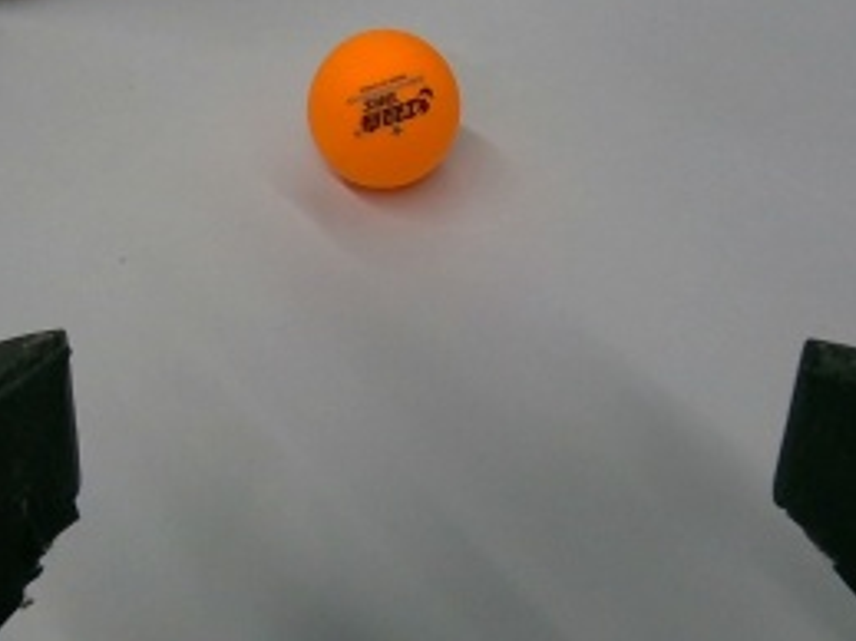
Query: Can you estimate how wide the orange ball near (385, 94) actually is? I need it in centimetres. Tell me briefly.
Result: Something like 3.7cm.
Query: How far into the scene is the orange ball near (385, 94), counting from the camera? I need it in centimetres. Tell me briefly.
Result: Estimated at 17.2cm.
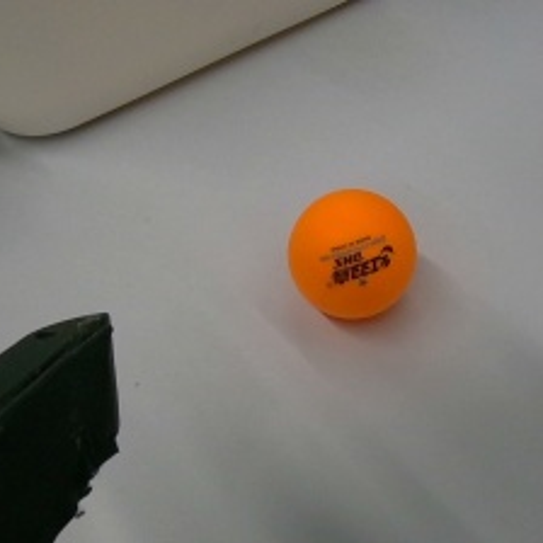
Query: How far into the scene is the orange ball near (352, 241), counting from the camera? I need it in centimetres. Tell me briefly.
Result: Estimated at 14.8cm.
